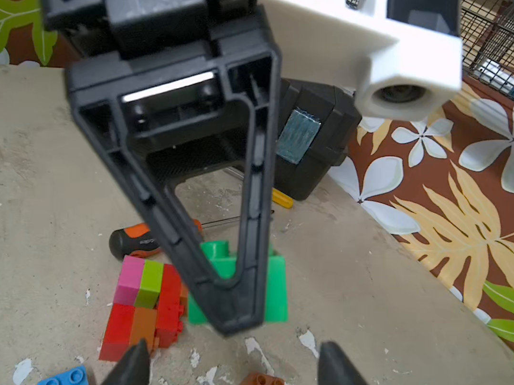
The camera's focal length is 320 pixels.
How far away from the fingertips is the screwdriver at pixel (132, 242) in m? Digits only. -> 0.255
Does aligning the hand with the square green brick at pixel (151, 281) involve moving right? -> no
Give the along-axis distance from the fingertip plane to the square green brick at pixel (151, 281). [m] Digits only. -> 0.168
